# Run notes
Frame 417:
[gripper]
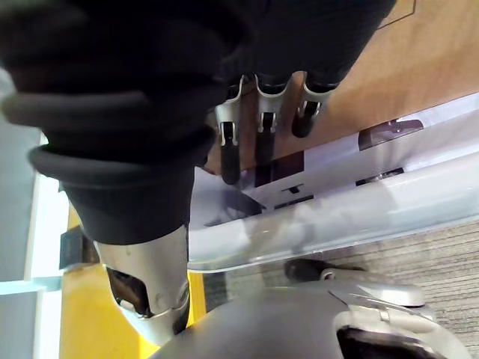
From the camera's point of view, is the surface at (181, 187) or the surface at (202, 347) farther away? surface at (202, 347)
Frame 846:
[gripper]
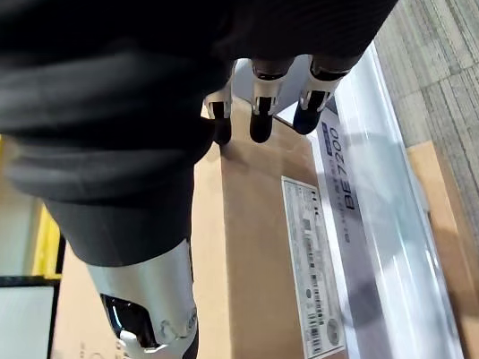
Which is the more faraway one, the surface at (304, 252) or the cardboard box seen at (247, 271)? surface at (304, 252)
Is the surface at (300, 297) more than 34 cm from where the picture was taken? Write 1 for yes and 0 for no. 0
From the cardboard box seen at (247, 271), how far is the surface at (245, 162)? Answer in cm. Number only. 6.9
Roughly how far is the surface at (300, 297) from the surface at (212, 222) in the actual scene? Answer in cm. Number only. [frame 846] 7.5
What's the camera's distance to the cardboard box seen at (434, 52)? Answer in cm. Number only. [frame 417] 12.9
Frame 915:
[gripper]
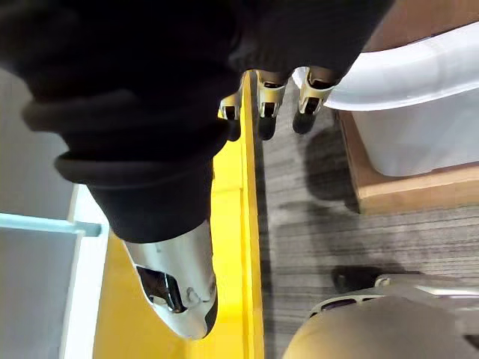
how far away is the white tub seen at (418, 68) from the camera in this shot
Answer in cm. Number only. 16.7
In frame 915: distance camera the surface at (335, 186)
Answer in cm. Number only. 62.6
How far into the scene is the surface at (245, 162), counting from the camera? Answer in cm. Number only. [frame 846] 17.8
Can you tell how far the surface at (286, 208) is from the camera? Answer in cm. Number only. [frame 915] 68.8
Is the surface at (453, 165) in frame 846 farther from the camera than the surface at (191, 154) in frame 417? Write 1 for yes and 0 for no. 1
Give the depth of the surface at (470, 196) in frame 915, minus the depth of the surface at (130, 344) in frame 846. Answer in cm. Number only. 34.4
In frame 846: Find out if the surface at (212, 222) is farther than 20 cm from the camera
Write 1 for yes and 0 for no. 0
